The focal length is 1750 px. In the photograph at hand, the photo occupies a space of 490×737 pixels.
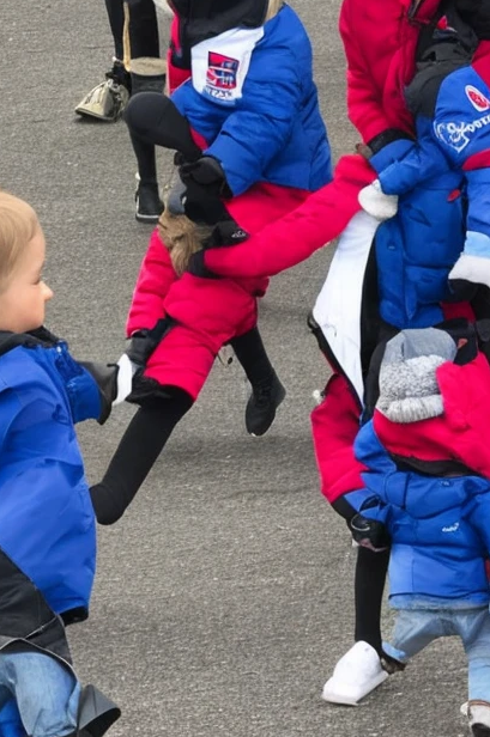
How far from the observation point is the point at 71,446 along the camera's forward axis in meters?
3.46

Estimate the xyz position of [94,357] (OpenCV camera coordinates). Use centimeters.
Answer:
(-53, -4, 616)

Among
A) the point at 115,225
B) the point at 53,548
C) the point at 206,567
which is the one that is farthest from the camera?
the point at 115,225

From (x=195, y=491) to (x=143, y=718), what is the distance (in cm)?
132

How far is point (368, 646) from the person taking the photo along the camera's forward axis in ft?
13.7

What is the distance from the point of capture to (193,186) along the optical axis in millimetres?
4972

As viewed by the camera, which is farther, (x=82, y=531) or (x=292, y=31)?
(x=292, y=31)

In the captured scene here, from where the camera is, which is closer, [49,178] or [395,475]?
[395,475]

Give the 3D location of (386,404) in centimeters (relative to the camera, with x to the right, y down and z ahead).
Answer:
(31, 8, 384)

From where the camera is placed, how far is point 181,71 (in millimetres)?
5333

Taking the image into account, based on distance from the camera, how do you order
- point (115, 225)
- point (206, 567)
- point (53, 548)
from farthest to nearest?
point (115, 225), point (206, 567), point (53, 548)

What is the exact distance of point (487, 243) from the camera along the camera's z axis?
14.5ft

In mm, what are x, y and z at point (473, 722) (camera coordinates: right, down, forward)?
(499, 771, 3861)

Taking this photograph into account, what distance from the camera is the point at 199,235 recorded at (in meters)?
5.04

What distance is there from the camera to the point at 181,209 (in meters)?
5.05

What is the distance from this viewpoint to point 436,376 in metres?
3.84

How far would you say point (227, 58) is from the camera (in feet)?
16.1

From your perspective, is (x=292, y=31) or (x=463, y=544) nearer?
(x=463, y=544)

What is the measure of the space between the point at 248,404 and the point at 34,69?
3.37 metres

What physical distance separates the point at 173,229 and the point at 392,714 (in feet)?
5.45

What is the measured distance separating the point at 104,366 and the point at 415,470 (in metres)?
0.73

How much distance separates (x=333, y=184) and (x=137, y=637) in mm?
1346

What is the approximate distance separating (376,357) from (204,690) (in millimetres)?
921
